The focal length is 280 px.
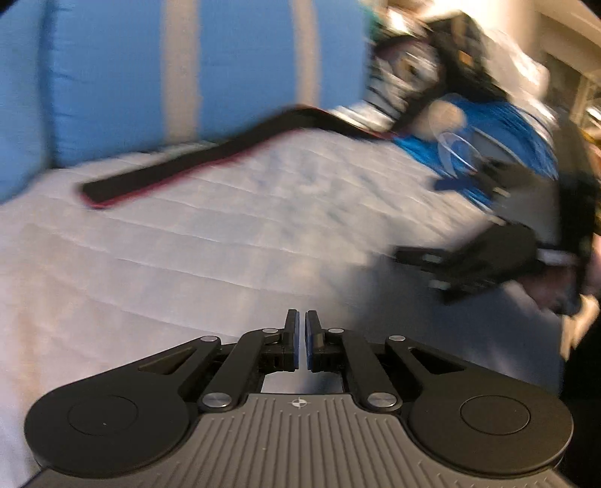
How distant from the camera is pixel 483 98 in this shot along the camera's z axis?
42.9 centimetres

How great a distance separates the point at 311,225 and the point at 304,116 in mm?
225

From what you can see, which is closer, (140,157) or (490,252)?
(490,252)

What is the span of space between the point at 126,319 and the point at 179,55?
319 mm

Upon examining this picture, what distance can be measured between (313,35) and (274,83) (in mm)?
124

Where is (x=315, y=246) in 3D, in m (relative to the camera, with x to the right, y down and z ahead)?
(0.015, -0.005, 0.246)

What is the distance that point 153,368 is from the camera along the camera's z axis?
0.068m

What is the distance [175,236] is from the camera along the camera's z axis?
8.81 inches

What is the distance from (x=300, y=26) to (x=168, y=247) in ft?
1.314

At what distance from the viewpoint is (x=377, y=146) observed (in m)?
0.451

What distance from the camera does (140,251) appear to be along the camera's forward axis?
20.3 cm

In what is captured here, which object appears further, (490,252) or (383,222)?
(383,222)

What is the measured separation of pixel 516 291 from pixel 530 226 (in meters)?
0.151

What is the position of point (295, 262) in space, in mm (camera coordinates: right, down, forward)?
(-3, 8, 227)

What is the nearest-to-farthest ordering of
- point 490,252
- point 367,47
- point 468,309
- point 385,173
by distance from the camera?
1. point 490,252
2. point 468,309
3. point 385,173
4. point 367,47

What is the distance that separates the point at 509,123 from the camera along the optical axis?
415mm

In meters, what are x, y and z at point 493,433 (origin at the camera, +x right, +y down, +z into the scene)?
(0.040, 0.037, 0.038)

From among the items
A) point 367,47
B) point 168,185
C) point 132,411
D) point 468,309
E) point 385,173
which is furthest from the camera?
point 367,47

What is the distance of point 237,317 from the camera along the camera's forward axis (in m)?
0.180

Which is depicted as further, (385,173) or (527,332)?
(385,173)

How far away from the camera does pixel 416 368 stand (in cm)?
6.7

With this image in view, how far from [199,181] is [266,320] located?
18.5cm

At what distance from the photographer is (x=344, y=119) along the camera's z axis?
0.442 m
